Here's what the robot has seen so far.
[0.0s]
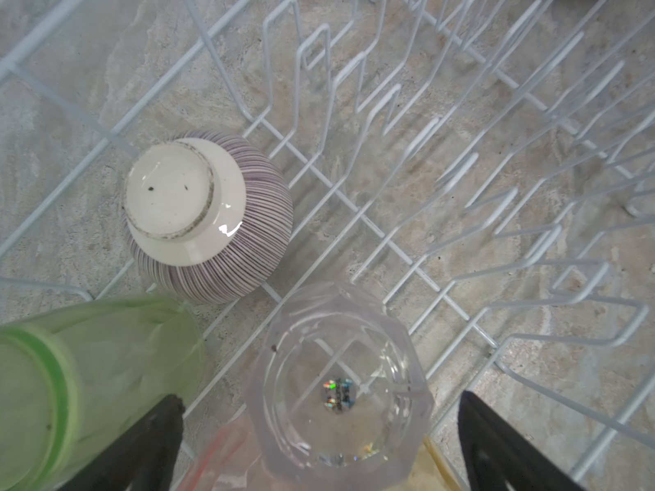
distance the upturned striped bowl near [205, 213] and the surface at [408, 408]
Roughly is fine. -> approximately 12 cm
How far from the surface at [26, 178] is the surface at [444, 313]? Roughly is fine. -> approximately 36 cm
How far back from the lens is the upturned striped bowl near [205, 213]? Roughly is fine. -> approximately 14 cm
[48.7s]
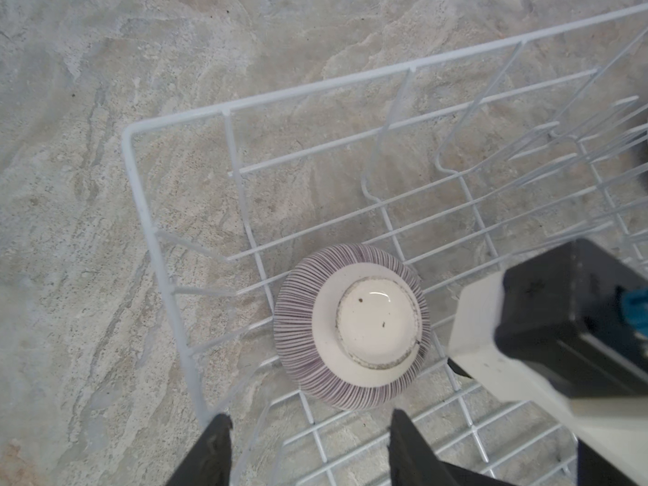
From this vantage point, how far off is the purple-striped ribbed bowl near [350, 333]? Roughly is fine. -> approximately 18 cm
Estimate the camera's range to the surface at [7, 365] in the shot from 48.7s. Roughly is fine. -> approximately 20 cm
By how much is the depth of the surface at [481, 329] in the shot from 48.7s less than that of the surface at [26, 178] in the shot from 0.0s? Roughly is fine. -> 13 cm
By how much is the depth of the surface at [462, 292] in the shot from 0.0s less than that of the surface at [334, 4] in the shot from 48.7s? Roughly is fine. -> 12 cm
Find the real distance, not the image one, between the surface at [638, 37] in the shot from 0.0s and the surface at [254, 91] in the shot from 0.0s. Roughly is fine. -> approximately 32 cm
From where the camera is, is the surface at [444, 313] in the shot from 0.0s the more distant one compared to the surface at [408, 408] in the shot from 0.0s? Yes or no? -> yes
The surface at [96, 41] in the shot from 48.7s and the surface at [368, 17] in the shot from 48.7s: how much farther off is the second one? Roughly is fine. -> approximately 7 cm
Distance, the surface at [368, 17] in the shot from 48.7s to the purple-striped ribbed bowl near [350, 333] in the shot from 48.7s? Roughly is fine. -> approximately 32 cm
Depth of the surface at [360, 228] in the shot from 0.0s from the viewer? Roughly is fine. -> approximately 22 cm
